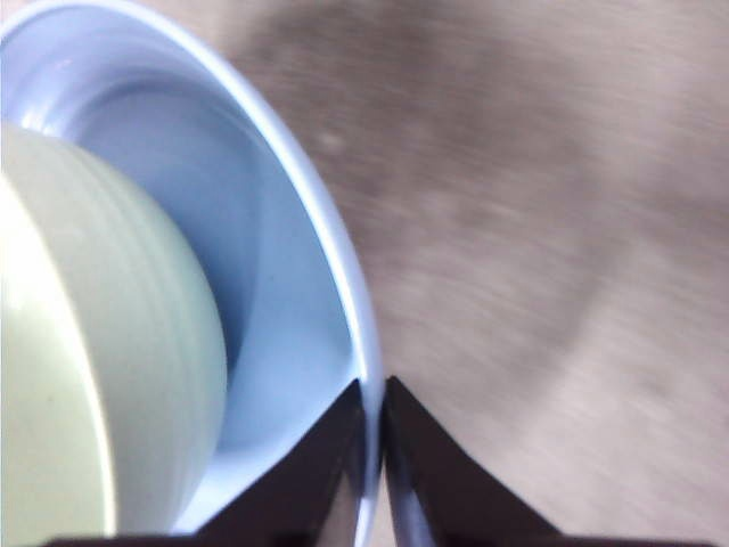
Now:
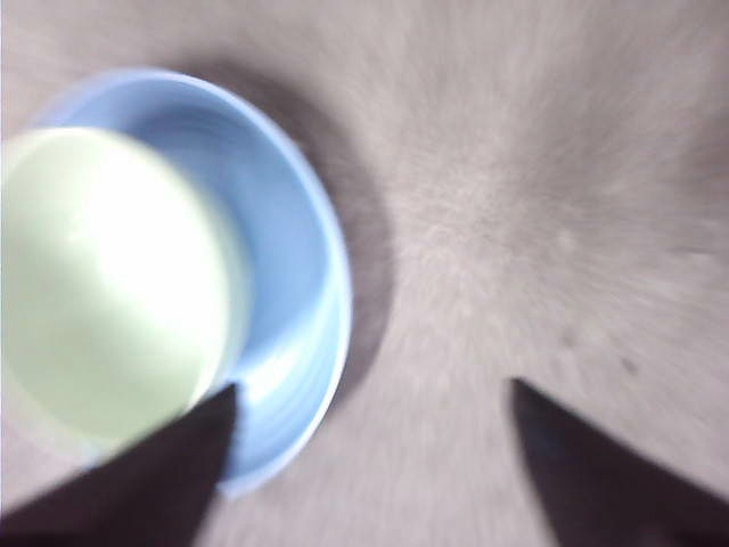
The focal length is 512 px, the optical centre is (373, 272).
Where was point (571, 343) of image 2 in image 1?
[651, 388]
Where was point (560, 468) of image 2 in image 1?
on the gripper
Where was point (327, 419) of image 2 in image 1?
hidden
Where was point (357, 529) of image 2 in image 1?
out of view
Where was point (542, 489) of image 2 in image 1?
on the gripper
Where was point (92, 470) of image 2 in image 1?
on the gripper
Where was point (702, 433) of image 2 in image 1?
out of view
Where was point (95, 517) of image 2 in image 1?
on the gripper
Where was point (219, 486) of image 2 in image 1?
on the gripper
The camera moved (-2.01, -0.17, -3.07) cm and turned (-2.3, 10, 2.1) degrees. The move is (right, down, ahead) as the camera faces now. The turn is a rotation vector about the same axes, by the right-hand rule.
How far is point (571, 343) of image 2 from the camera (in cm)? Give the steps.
In image 1: (651, 388)
Lens distortion: small
Corrected for the turn = (651, 388) rotated by (2.3, -10, -2.1) degrees = (546, 351)
Disparity in x = 546 - 571 = -25 px
Pixels from centre = 546 - 373 = 173 px
Depth = (focal length × move right - pixels from centre × move ahead) / disparity = (512 × (-2.01) - 173 × (-3.07)) / (-25) = (-1029.12 - (-531.11)) / (-25) = -498.01 / (-25) = 19.9 cm
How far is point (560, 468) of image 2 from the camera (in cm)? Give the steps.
In image 1: it moves with the camera, so can't triangulate
Estimated depth ≈ 9.0 cm
